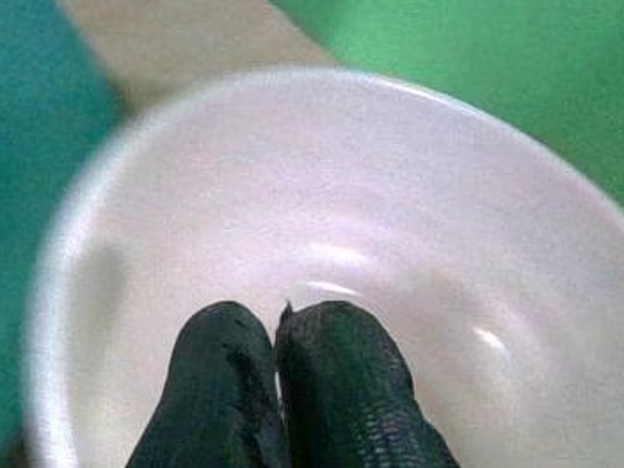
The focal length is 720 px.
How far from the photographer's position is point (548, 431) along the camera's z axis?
184mm

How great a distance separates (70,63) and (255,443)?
0.494 ft

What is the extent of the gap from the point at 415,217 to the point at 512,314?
0.117 feet

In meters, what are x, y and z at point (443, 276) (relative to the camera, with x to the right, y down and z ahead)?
(0.034, 0.012, 0.197)

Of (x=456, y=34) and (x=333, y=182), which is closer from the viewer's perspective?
(x=333, y=182)

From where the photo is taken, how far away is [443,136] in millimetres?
185

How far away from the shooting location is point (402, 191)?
7.50 inches

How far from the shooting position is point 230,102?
158 mm

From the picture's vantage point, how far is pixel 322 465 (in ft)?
0.220

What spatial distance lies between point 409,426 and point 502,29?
212 millimetres

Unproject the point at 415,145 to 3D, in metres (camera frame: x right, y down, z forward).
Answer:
(0.025, -0.022, 0.186)

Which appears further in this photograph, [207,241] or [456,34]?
[456,34]

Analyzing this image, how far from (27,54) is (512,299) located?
14.3cm

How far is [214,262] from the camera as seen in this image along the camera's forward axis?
6.65 inches

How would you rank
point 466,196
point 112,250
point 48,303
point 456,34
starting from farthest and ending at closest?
point 456,34 > point 466,196 > point 112,250 > point 48,303

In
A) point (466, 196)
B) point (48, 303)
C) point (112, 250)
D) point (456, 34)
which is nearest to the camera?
point (48, 303)

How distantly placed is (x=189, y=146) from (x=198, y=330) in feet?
0.242

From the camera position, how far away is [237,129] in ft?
0.531

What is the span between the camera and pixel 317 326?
0.087 meters

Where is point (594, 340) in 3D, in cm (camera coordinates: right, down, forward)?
(6.9, 2.7, 18.6)

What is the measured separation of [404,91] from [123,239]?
0.079 metres

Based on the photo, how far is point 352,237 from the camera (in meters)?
0.192

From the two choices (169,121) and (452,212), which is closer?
(169,121)
